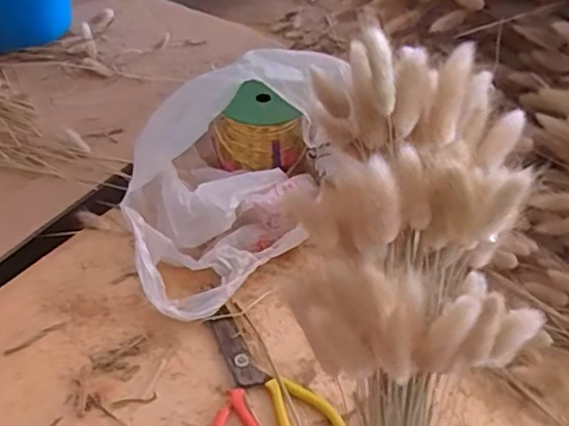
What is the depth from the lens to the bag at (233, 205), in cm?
55.4
